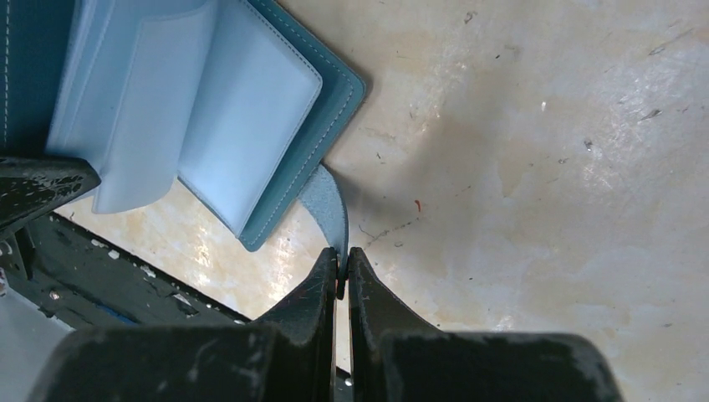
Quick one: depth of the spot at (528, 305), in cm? approx. 14.4 cm
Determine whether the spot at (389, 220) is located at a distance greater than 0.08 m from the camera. yes
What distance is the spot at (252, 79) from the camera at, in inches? approx. 5.5 in
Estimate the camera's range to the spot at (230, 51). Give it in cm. approx. 13.9 cm
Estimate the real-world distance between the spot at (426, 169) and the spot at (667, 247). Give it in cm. approx. 8.2 cm
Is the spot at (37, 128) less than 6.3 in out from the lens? yes
